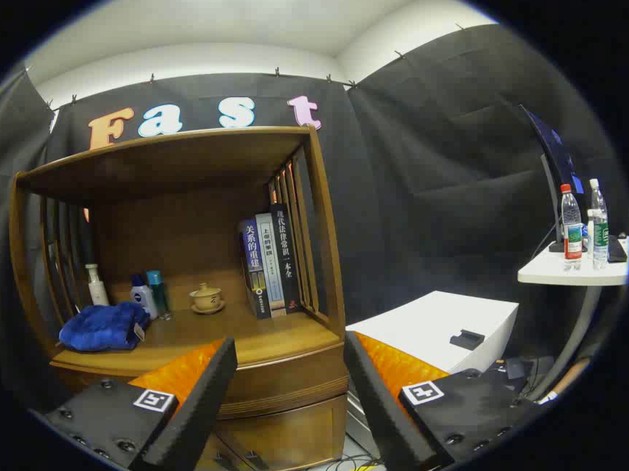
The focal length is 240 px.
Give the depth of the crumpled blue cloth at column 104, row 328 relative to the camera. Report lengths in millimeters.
Roughly 279 millimeters.
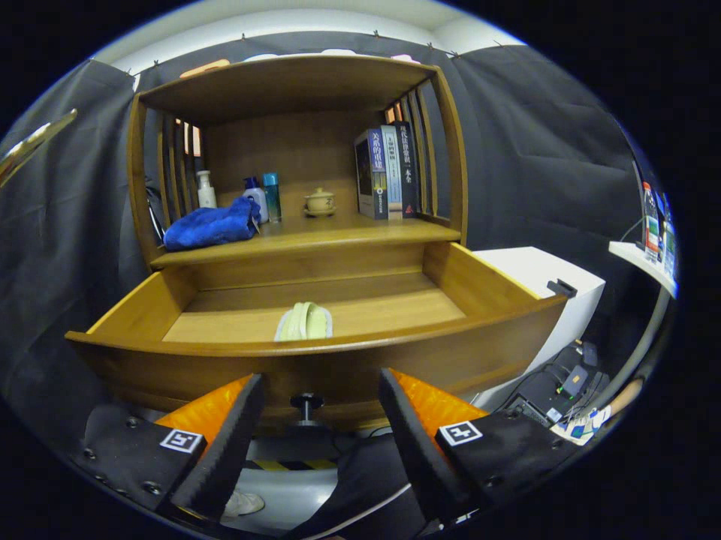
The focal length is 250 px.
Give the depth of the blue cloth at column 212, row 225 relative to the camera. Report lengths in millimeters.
Roughly 378 millimeters.
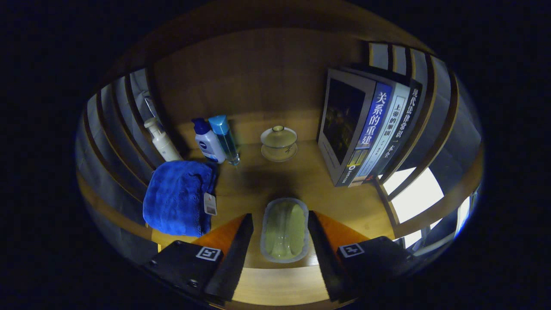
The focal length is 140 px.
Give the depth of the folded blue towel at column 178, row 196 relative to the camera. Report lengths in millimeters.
Roughly 202 millimeters.
